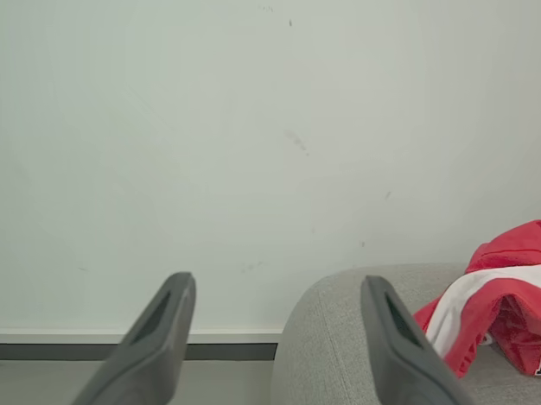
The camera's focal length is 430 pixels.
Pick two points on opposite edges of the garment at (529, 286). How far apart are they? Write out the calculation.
Physical size ≈ 11.8 cm
Endpoints: (529, 223), (530, 375)
Size in the image = √((530 - 529)² + (375 - 223)²) = 152 px
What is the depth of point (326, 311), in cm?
44.3
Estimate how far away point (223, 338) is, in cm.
81.5
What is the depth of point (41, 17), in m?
0.564
